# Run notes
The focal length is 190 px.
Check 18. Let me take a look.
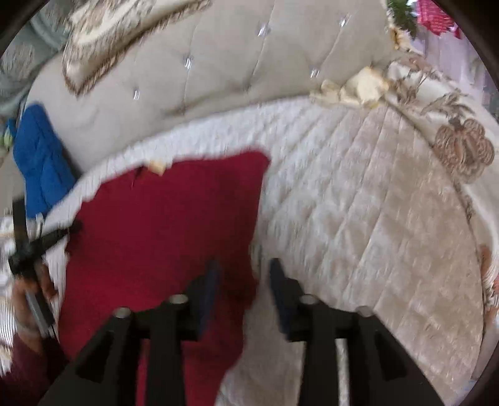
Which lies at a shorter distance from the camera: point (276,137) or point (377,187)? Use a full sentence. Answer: Weighing point (276,137) against point (377,187) for camera distance, the nearer is point (377,187).
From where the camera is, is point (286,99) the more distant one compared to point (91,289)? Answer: Yep.
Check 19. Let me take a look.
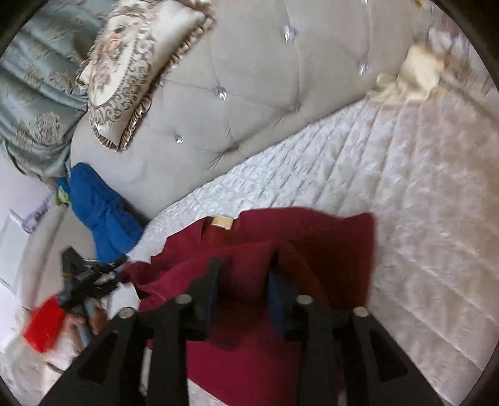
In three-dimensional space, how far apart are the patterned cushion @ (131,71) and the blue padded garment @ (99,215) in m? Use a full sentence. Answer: distance from the patterned cushion @ (131,71) to the blue padded garment @ (99,215) is roughly 0.615 metres
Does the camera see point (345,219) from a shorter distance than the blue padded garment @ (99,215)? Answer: Yep.
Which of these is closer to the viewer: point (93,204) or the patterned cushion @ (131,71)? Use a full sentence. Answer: From the camera's viewpoint, the closer of point (93,204) and the patterned cushion @ (131,71) is the patterned cushion @ (131,71).
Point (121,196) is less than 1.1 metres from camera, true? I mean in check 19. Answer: Yep.
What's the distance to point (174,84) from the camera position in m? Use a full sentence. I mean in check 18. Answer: Along the camera's viewing axis, point (174,84) is 0.324 metres out.
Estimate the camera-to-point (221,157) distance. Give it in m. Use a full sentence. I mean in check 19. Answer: The distance from the camera to point (221,157) is 0.414 metres.
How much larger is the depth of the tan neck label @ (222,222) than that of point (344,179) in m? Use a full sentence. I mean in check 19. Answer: Behind point (344,179), at a greater camera distance, sits the tan neck label @ (222,222), by 0.102 metres.
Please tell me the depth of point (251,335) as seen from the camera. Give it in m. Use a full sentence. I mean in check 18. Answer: From the lens, point (251,335) is about 0.140 metres away.
